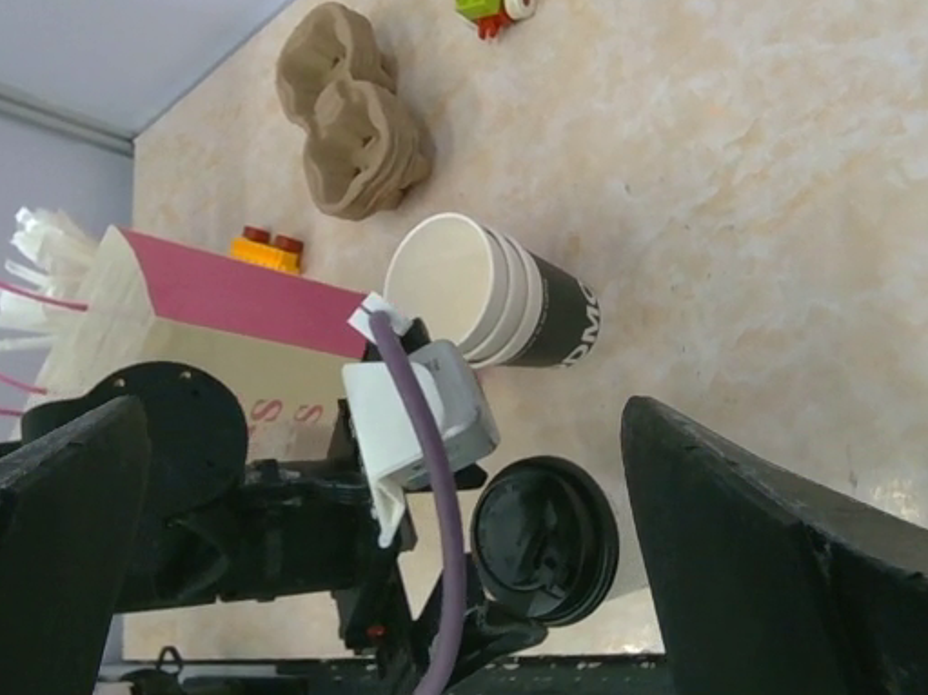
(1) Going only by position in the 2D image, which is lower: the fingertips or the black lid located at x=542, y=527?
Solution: The black lid located at x=542, y=527 is lower in the 2D image.
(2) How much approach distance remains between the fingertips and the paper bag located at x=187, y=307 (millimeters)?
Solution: About 213 millimeters.
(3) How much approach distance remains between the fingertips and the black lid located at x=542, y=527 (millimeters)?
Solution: About 98 millimeters.
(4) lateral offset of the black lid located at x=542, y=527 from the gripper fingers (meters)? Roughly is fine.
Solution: It comes to 0.08 meters right.
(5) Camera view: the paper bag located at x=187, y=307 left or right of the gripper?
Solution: Left, that's it.
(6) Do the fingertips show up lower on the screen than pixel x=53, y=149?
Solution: Yes.
